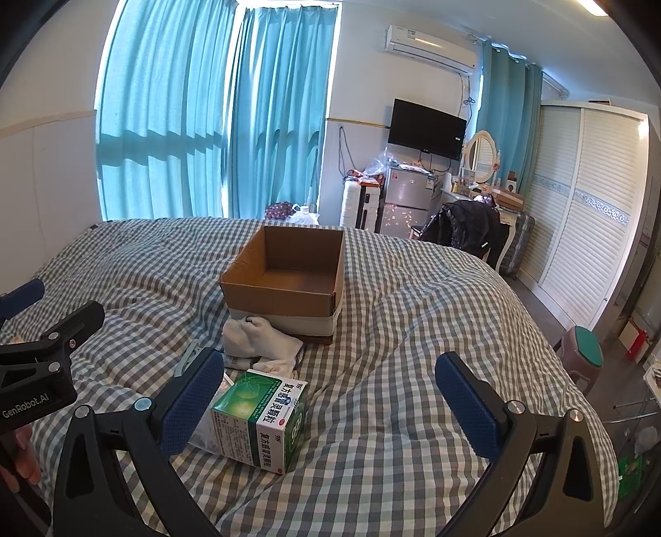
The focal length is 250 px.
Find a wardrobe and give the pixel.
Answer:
[586, 231]

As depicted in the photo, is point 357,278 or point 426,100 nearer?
point 357,278

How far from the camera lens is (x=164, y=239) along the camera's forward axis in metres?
0.65

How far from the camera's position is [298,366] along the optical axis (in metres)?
0.38

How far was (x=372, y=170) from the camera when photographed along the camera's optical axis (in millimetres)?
2026

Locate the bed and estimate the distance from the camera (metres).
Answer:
(413, 330), 0.429 metres

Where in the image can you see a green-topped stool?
(583, 355)

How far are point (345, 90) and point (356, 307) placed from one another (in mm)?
2191

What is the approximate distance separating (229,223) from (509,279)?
2.67 m

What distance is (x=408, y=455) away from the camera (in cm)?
19.9

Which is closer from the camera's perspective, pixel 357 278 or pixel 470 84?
pixel 357 278

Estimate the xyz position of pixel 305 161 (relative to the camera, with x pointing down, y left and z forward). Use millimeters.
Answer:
(-1133, 240, 2283)

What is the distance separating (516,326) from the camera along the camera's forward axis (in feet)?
1.45

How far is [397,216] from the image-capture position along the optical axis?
6.694 feet

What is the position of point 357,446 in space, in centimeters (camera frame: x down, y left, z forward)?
(17.4, -2.9, 22.2)

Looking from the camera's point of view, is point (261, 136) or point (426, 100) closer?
point (426, 100)

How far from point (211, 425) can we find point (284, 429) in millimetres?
86

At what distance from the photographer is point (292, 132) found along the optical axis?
2155mm

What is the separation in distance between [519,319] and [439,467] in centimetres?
46.0

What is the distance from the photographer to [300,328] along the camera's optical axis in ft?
1.33
